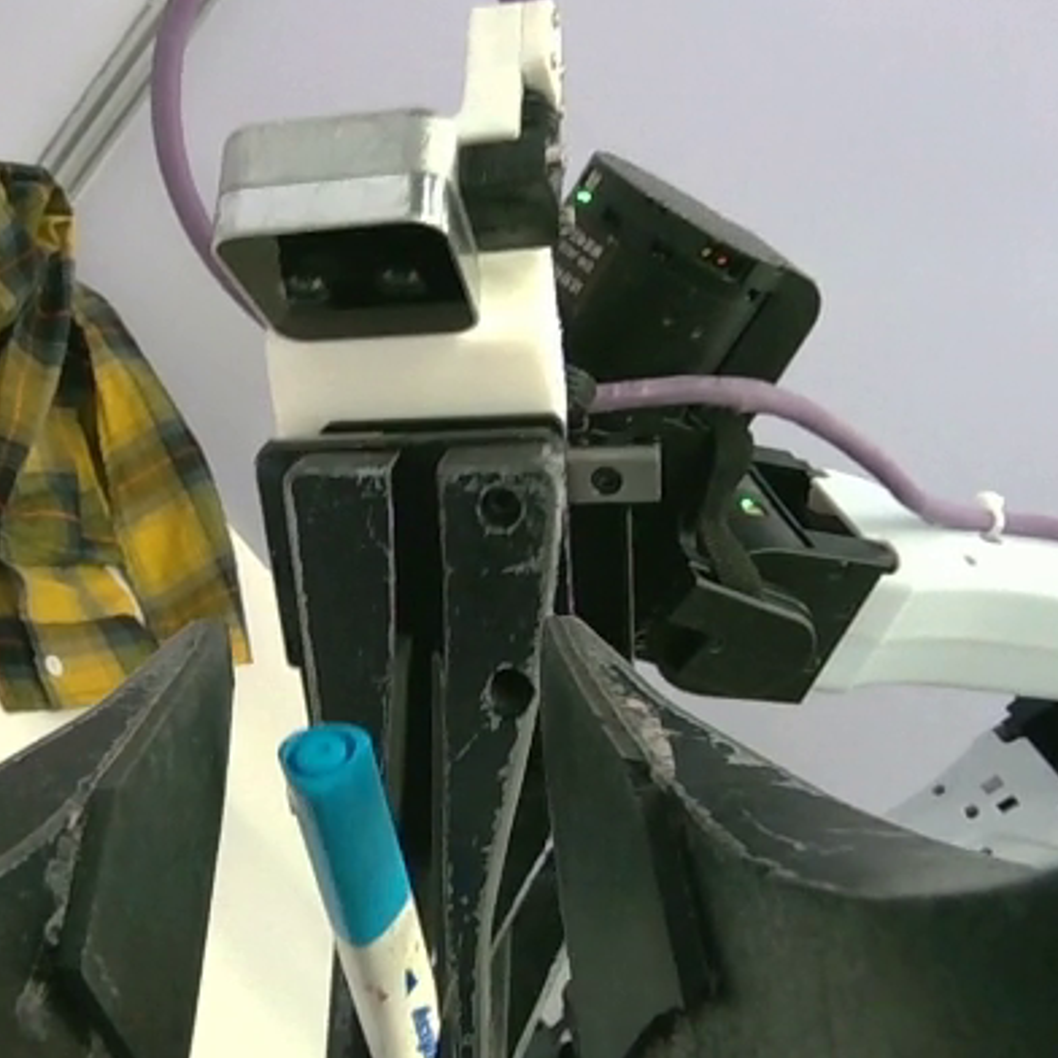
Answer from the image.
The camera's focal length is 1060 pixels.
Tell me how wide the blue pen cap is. 11 mm
